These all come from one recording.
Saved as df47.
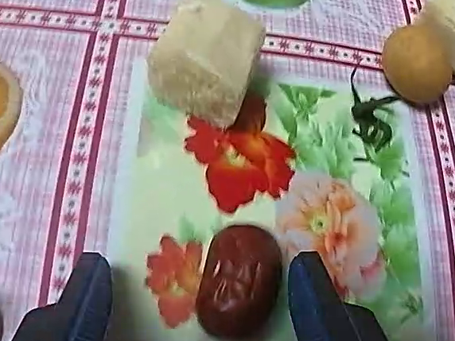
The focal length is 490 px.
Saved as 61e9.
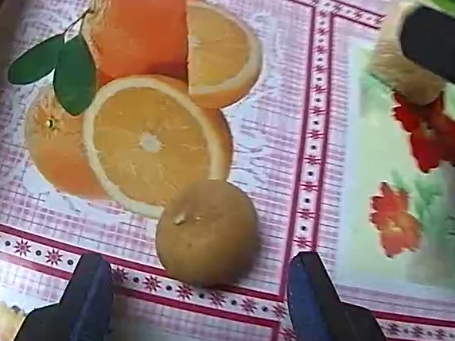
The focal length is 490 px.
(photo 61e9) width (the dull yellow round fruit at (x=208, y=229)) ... 2.8 cm
